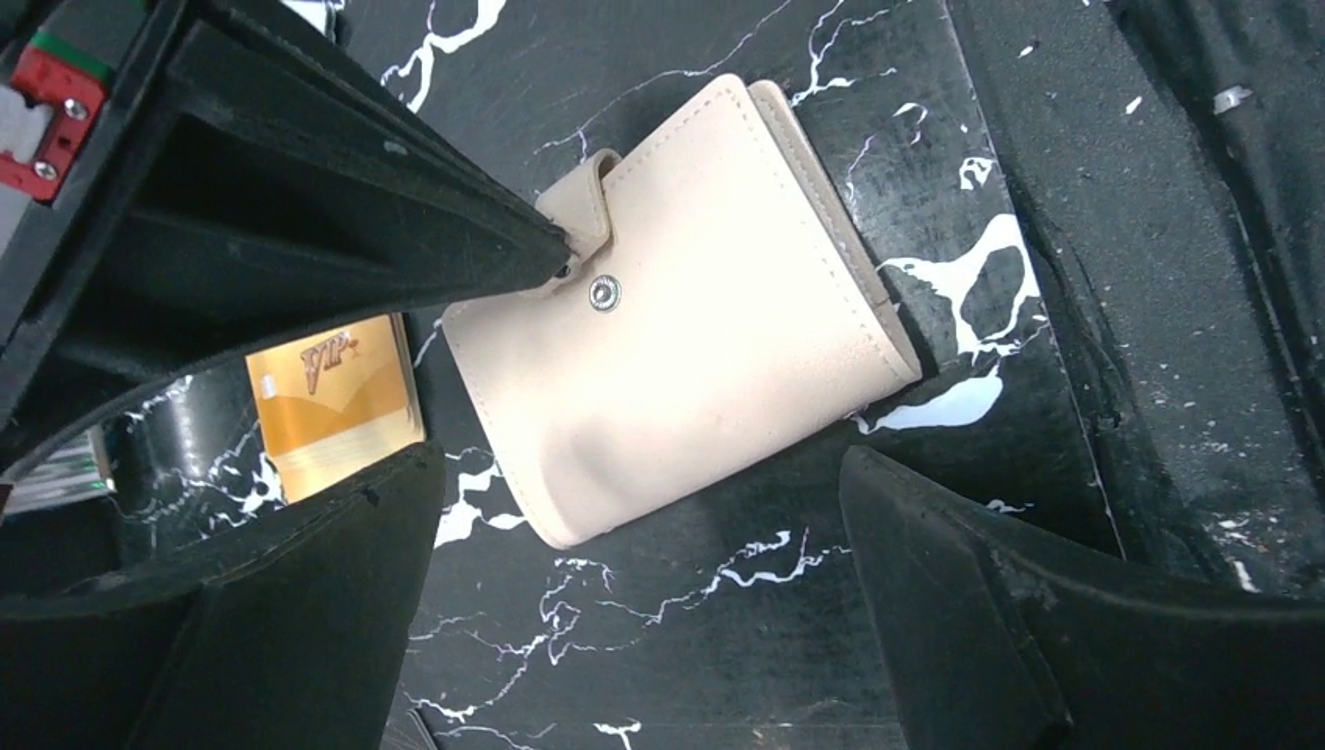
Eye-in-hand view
the wallet how wide
(in centimeters) The span of the wallet from edge to edge is 10.7 cm.
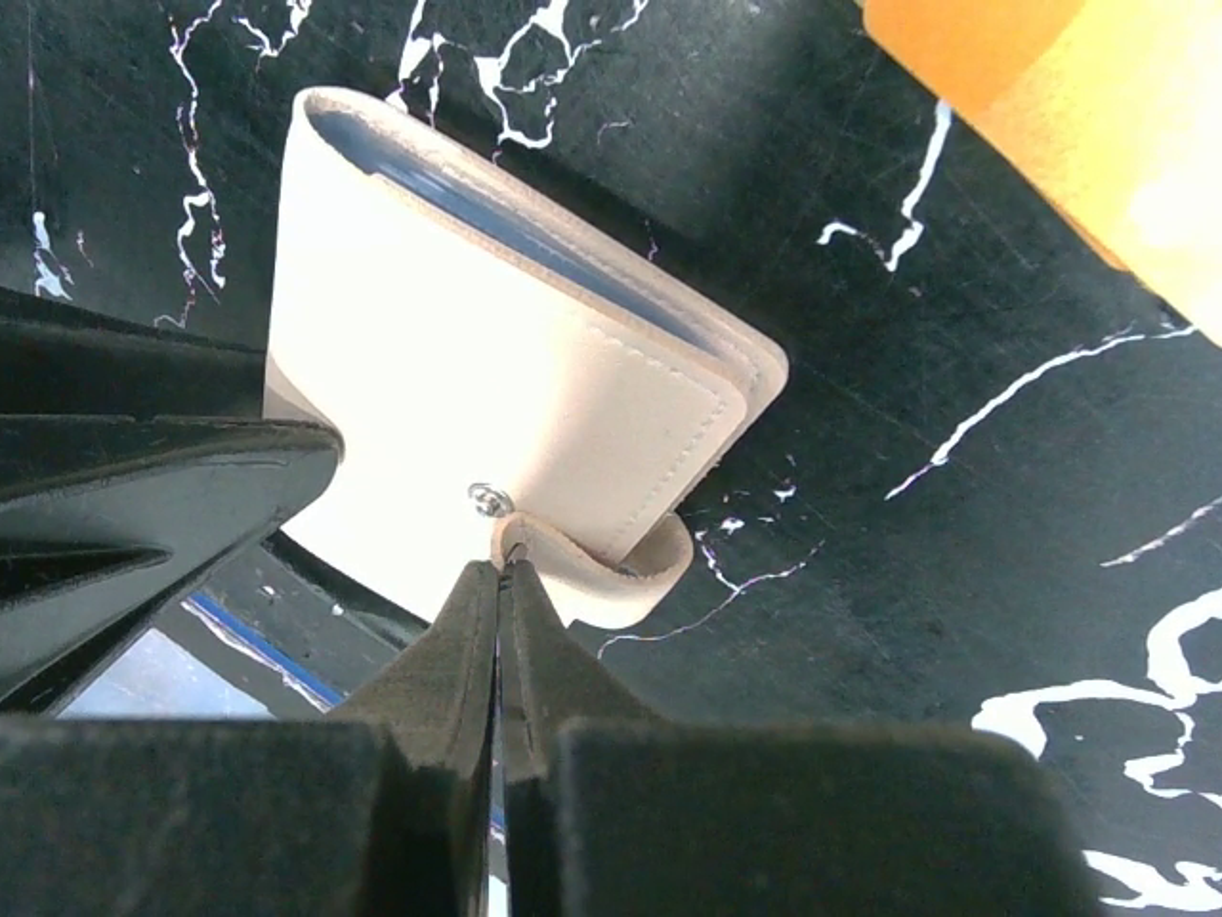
the cream card holder how wide
(in centimeters) The span of the cream card holder from edge to edge is 8.1 cm.
